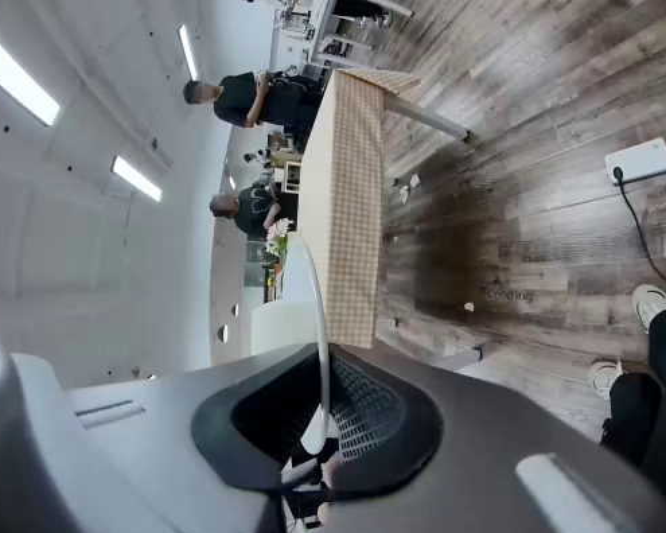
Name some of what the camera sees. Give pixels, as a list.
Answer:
- plate [319,325]

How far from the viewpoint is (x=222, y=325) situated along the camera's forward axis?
532.3 cm

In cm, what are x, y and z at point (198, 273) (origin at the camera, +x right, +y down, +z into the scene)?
(-272.4, 20.9, 367.9)

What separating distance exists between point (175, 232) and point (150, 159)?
155.8cm

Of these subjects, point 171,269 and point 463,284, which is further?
point 171,269

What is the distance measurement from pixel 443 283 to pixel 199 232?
432.0 cm

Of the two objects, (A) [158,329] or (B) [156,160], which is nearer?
(B) [156,160]

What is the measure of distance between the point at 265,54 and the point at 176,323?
244.39 inches

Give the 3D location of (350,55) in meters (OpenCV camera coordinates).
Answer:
(0.347, -3.611, 2.423)

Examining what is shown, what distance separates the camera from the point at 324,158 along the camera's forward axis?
0.65m

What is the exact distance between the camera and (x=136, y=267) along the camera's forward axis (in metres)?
2.97

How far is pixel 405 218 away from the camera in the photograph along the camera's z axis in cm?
138.5

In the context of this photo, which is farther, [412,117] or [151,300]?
[151,300]

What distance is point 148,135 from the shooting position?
6.594 ft

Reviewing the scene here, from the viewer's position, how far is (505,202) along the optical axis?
2.290 feet

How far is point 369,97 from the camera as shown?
603 millimetres

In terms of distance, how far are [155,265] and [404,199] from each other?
4575mm

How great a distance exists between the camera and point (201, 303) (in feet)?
12.13
